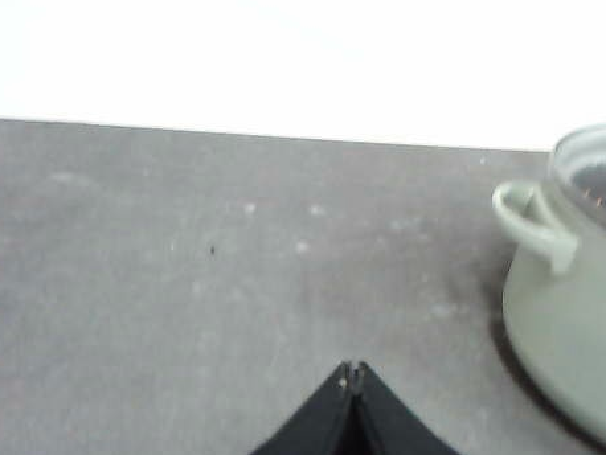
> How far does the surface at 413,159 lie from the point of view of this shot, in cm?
73.1cm
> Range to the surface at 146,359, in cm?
39.7cm
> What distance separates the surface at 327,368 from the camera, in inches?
15.7in
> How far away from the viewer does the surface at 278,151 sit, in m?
0.720m
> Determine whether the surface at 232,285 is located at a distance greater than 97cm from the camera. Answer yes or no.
no
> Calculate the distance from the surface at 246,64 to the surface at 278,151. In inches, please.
4.3in
